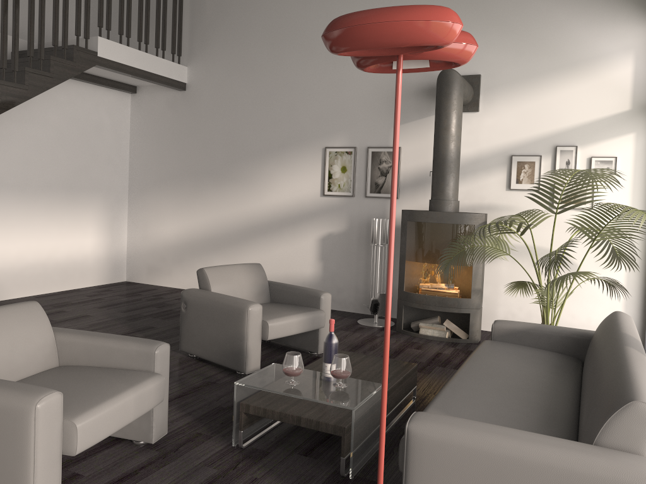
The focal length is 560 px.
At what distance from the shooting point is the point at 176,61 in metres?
7.58

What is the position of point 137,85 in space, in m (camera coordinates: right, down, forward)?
(-2.60, -1.89, 7.82)

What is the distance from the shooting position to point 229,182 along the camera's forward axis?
7.25 meters

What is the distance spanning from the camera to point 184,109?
24.7 ft

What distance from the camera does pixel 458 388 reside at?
274 cm

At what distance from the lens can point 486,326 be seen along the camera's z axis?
231 inches

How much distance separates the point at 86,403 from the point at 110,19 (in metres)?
5.17

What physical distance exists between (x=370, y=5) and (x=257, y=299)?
364cm

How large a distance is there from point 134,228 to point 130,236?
13cm

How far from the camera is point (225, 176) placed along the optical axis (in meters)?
7.27

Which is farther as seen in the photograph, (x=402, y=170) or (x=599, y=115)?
(x=402, y=170)

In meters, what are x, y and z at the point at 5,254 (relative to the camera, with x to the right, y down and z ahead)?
(-3.63, 0.39, 6.38)

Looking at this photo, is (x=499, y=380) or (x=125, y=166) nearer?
(x=499, y=380)

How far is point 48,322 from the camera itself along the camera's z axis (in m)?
3.00

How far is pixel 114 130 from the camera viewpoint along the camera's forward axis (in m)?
7.72

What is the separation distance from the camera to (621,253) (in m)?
5.07

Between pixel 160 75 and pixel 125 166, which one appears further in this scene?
pixel 125 166

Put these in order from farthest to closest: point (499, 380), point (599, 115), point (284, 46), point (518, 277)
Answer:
point (284, 46) → point (518, 277) → point (599, 115) → point (499, 380)

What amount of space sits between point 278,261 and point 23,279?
301 cm

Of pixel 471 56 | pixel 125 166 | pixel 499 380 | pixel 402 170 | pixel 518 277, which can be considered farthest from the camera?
pixel 125 166

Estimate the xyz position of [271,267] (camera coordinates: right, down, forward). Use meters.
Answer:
(-0.64, 0.59, 6.99)

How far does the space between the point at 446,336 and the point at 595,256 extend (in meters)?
1.60

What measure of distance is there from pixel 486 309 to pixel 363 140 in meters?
2.30
